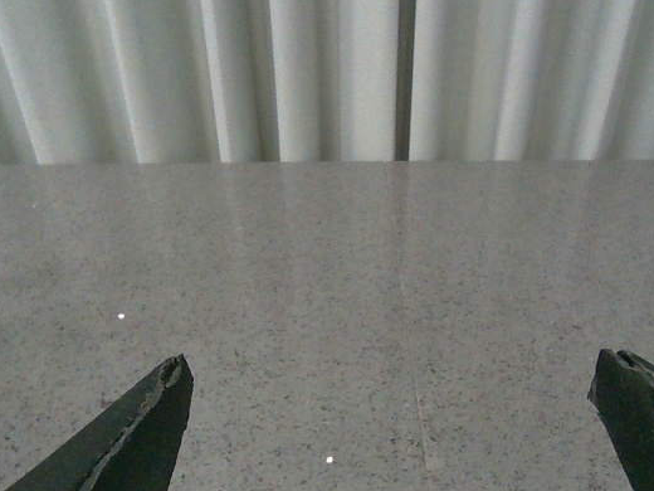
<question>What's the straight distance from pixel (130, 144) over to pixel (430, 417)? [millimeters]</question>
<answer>I'd say 597 mm.</answer>
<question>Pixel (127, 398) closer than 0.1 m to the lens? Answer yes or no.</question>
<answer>yes</answer>
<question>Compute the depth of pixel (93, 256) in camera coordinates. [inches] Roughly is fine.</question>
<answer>Roughly 19 in from the viewpoint.</answer>
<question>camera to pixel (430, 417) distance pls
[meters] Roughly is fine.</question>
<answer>That's 0.29 m.</answer>
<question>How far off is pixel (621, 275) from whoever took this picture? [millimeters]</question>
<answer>Somewhere near 419 mm.</answer>
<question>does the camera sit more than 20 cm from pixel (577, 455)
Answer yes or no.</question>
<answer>yes</answer>
